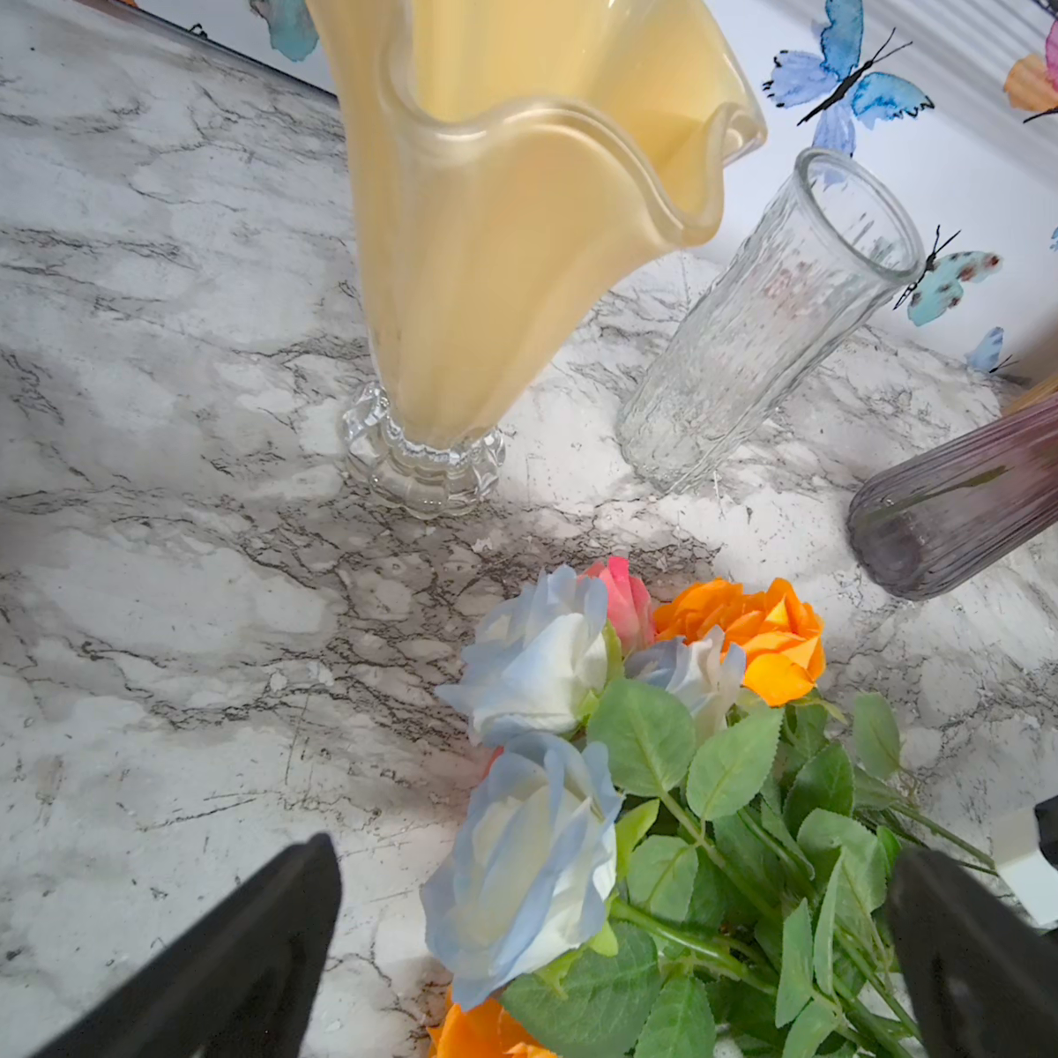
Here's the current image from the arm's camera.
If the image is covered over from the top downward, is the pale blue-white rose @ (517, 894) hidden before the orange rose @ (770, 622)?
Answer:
No.
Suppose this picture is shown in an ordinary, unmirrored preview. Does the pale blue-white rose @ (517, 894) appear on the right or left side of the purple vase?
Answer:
Left.
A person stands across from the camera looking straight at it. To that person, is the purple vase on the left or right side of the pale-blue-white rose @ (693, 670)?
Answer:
Left.
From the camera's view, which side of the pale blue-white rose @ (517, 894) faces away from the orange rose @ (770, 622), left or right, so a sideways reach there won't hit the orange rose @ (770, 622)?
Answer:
Left.
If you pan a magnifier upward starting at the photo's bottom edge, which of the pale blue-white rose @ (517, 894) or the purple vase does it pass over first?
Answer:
The pale blue-white rose.
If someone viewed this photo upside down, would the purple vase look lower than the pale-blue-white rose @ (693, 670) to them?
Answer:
Yes.
